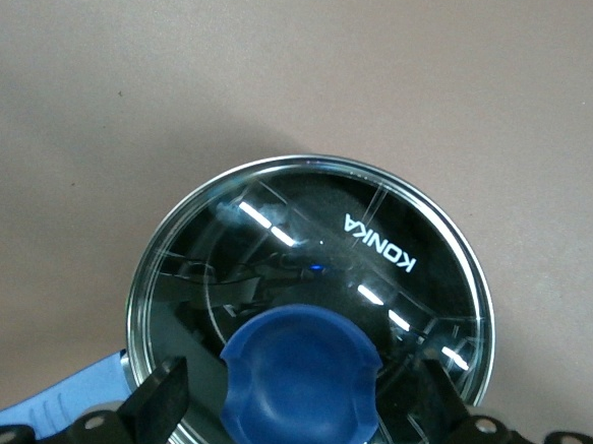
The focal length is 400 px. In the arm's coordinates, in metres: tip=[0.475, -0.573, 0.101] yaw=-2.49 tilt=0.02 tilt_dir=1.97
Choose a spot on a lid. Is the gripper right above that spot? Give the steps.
Lid: pixel (333, 234)
Spot straight below the gripper: (303, 381)
Error right in the image ≈ 0.013 m
Error up in the image ≈ 0.058 m
Image right, in the arm's axes = (cos(yaw), sin(yaw)) = (cos(-2.49), sin(-2.49)) = (-0.795, -0.606)
Image up, in the arm's axes = (-sin(yaw), cos(yaw)) = (0.606, -0.795)
Move = error right · image right + error up · image up = 0.013 · (-0.795, -0.606) + 0.058 · (0.606, -0.795) = (0.025, -0.054) m
Target = tip + move = (0.475, -0.573) + (0.025, -0.054) = (0.500, -0.627) m
Distance to move = √(0.025² + (-0.054)²) = 0.060 m
Lined up (within 0.02 m)? 0.060 ≥ 0.02, so no
